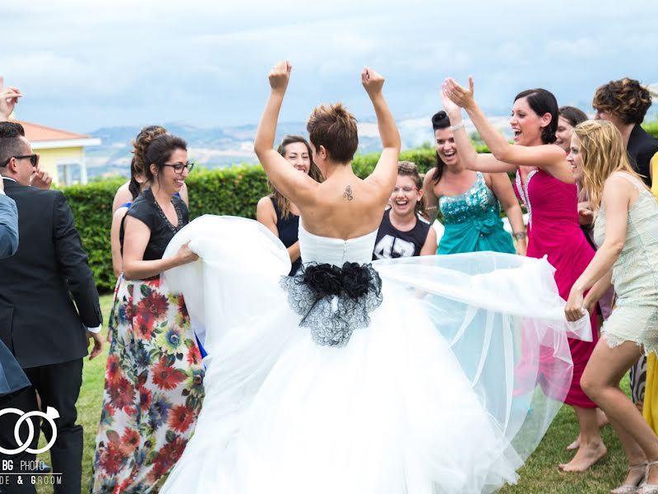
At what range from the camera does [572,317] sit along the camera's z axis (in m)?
4.54

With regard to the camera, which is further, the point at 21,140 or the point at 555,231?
the point at 555,231

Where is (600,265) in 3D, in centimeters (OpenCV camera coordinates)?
(147, 10, 444)

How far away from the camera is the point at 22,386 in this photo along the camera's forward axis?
13.4ft

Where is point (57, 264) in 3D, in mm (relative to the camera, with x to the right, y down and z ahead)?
(-1557, 102, 4736)

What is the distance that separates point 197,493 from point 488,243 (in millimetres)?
3279

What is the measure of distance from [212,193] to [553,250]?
10579 mm

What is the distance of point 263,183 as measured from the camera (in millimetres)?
15679

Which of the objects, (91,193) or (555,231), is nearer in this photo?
(555,231)

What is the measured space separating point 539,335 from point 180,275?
219 cm

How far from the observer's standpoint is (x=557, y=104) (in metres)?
5.88

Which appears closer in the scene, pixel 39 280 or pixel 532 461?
pixel 39 280

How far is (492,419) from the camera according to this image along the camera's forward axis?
4401 millimetres

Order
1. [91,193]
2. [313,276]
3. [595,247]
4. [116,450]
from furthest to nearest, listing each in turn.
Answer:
[91,193] → [595,247] → [116,450] → [313,276]

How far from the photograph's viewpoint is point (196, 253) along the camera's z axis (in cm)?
498

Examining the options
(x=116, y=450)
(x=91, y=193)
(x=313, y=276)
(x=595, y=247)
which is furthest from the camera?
(x=91, y=193)

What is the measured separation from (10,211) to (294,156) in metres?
2.41

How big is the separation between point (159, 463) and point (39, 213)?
176cm

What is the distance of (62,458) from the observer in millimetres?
4767

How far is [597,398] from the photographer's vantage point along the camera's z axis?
15.2 feet

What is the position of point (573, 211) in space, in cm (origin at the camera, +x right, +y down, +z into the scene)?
(173, -25, 580)

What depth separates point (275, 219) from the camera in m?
5.98

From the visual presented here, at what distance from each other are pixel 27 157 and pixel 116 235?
3.47 ft
